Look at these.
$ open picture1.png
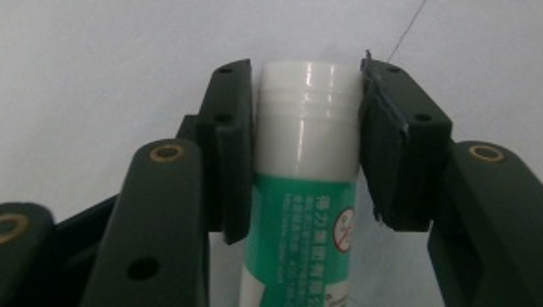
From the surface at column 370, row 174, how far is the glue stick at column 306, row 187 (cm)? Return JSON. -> {"estimate_cm": 1.8}
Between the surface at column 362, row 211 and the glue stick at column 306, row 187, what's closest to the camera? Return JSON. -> {"estimate": "glue stick at column 306, row 187"}
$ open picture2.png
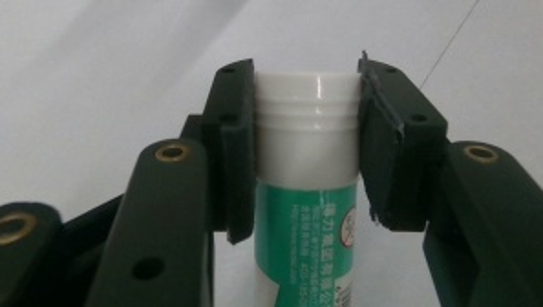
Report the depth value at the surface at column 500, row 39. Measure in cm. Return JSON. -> {"estimate_cm": 18.5}
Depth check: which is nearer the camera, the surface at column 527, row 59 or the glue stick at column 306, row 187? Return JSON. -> {"estimate": "glue stick at column 306, row 187"}
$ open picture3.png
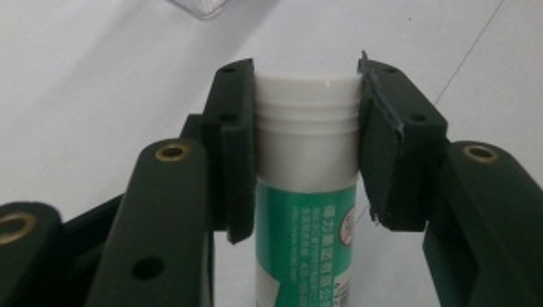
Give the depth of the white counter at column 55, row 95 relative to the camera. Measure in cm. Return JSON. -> {"estimate_cm": 20.0}
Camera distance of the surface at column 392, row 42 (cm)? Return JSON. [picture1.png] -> {"estimate_cm": 10.8}
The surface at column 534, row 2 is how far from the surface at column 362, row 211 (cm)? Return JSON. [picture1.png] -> {"estimate_cm": 7.5}
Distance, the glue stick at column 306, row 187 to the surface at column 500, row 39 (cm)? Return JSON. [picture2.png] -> {"estimate_cm": 15.1}
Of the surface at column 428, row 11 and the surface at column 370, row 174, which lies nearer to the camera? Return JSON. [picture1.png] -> {"estimate": "surface at column 370, row 174"}
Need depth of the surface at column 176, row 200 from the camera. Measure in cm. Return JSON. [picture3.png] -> {"estimate_cm": 6.7}
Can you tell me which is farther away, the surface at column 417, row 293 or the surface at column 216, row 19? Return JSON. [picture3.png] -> {"estimate": "surface at column 216, row 19"}
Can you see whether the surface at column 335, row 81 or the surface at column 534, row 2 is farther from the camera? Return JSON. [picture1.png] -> {"estimate": "surface at column 534, row 2"}
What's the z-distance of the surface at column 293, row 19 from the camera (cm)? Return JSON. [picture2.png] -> {"estimate_cm": 19.3}
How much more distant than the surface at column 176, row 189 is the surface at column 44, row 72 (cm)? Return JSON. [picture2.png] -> {"estimate_cm": 12.2}
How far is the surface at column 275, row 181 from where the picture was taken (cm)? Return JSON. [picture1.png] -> {"estimate_cm": 7.9}
